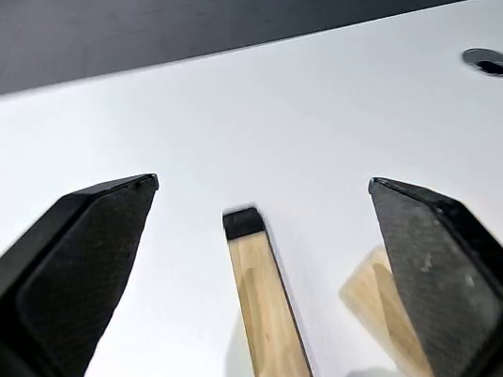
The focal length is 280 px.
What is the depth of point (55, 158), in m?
0.240
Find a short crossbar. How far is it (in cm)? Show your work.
Position in the image: (262, 297)
Opposite edges: (241, 305), (287, 291)
Size in the image = sqrt((287 - 241)^2 + (305 - 291)^2) = 48 px
Actual size: about 2.5 cm
Depth = focal length * actual size / size in the image = 280 * 2.5 / 48 = 14.6 cm
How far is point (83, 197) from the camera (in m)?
0.069
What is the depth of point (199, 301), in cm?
16.5
